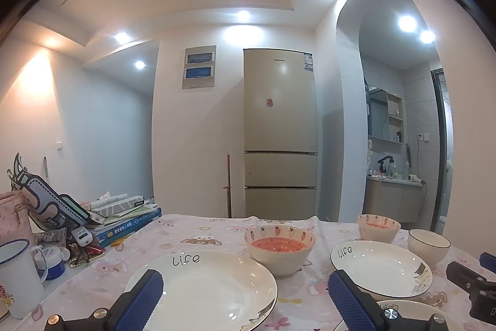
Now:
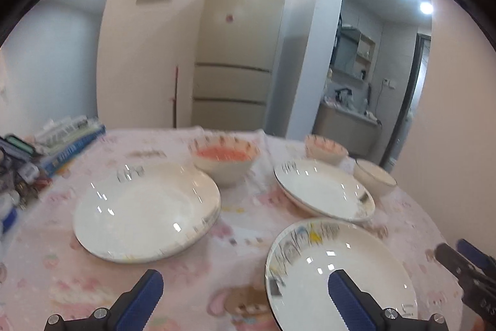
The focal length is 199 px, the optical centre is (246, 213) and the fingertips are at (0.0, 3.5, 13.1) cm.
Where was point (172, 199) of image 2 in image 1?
[227, 288]
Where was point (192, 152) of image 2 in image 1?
[248, 242]
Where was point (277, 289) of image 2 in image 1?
out of view
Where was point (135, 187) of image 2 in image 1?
[189, 273]
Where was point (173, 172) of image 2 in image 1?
[229, 262]
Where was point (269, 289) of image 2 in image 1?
out of view
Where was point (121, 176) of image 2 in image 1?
[176, 261]
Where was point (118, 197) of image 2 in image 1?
[172, 279]
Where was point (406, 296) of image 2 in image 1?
out of view
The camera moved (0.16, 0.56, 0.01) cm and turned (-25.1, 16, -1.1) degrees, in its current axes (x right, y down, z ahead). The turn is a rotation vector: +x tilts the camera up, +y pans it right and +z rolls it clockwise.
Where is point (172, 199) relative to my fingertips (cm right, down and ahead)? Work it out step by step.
Match in image 1: (227, 288)
Lens distortion: small
With the camera's turn undone = (227, 288) rotated by (25.1, -16, 1.1) degrees = (170, 198)
Shift in x = 170 - 172 = -2 px, too small to triangulate
Depth by eye ≈ 27.1 cm
Right of the camera ≈ -10.5 cm
Down from the camera ≈ -1.9 cm
Offset = (right, down, depth) - fingertips = (-10.5, -1.9, 27.1) - (0.0, 3.5, 13.1) = (-10.5, -5.4, 14.0) cm
Between the fingers? no
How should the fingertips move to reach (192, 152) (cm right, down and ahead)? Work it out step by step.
Match in image 1: (248, 242)
Lens distortion: small
With the camera's turn undone = (248, 242) rotated by (25.1, -16, 1.1) degrees = (189, 151)
Shift in x = 189 - 192 = -3 px, too small to triangulate
Depth by eye ≈ 29.6 cm
Right of the camera ≈ -8.6 cm
Down from the camera ≈ -9.7 cm
Offset = (right, down, depth) - fingertips = (-8.6, -9.7, 29.6) - (0.0, 3.5, 13.1) = (-8.6, -13.2, 16.5) cm
Between the fingers? no
